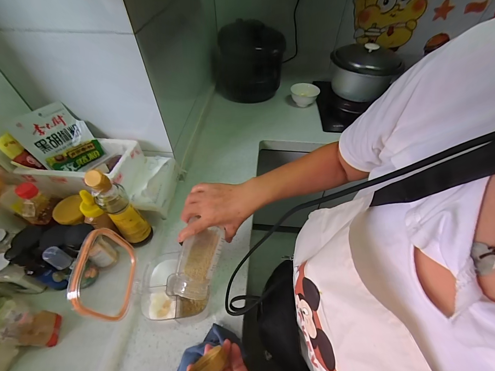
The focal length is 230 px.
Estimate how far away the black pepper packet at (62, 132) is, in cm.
59.2
